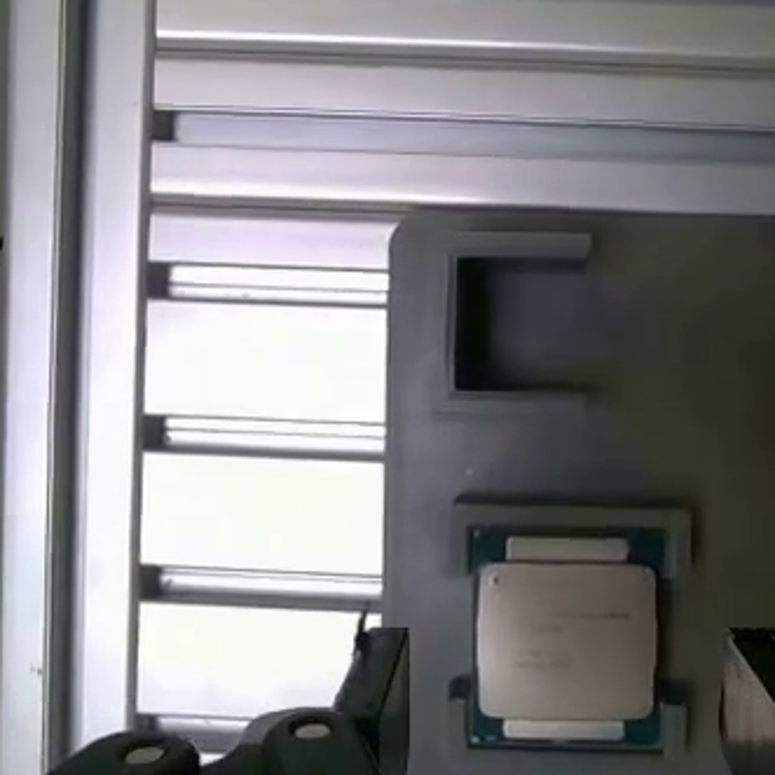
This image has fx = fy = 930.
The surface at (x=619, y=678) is 1.6 centimeters above the table.
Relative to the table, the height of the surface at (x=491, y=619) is 1.8 centimeters.
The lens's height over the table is 23.7 centimeters.
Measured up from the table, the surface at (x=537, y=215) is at 0.0 centimeters.
